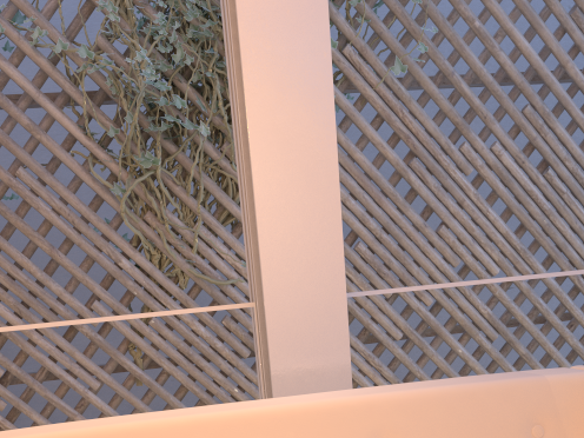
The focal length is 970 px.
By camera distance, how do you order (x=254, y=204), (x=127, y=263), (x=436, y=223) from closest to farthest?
(x=254, y=204) < (x=127, y=263) < (x=436, y=223)

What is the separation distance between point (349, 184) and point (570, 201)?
2.72 feet

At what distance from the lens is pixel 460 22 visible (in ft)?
16.7

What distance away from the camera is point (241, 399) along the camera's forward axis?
340cm

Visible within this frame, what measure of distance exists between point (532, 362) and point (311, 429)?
2.45 m

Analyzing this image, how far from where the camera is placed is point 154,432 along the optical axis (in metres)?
1.40

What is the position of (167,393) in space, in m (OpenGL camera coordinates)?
(-0.41, -0.53, -3.32)

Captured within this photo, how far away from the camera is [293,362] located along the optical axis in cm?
182

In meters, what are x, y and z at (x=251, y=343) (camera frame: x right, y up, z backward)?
(-0.14, -0.38, -3.42)

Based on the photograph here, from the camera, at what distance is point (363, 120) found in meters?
3.59

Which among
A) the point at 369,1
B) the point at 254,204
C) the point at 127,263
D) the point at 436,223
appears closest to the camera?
the point at 254,204

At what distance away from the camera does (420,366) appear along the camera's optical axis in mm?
3660

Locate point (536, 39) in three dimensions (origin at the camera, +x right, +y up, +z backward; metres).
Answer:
(1.09, 0.72, -5.16)

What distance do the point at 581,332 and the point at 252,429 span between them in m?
4.02

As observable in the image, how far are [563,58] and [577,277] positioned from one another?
0.68 metres

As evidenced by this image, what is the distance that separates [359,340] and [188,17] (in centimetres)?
107

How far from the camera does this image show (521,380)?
4.99 feet

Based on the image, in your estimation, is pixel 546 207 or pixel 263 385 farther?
pixel 546 207

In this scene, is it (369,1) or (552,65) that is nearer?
(369,1)

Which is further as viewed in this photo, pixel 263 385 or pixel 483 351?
pixel 483 351

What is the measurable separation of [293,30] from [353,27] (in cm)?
180

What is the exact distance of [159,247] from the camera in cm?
336

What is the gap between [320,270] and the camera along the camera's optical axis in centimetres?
184
